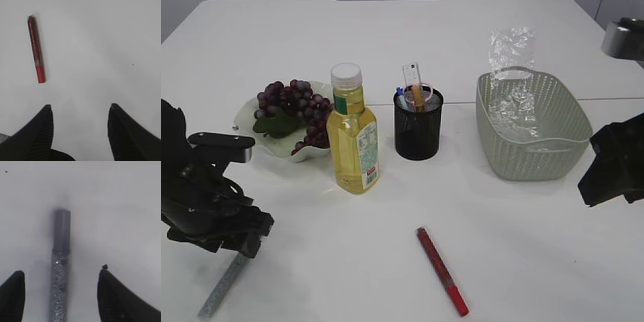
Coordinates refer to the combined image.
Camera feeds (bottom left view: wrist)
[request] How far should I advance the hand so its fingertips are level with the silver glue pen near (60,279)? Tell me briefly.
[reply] Looks like 19mm.
